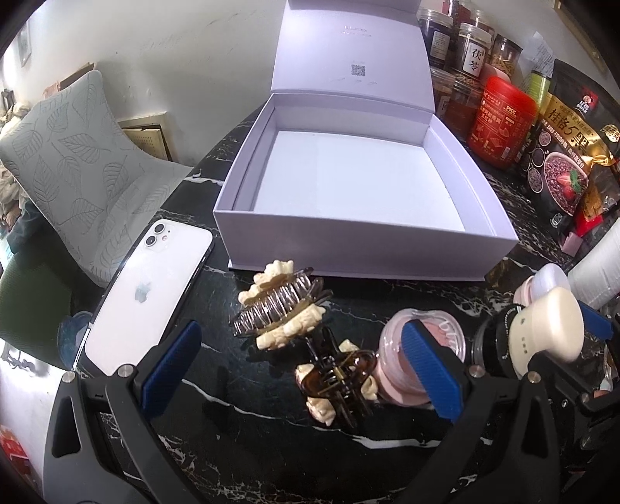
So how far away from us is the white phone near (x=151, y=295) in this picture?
roughly 15.3 cm
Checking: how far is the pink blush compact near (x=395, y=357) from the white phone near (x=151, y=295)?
roughly 17.2 cm
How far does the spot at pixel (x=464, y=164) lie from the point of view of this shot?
roughly 20.3 cm
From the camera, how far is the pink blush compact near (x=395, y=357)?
roughly 11.2 cm
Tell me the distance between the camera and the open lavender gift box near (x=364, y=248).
roughly 14.5 cm
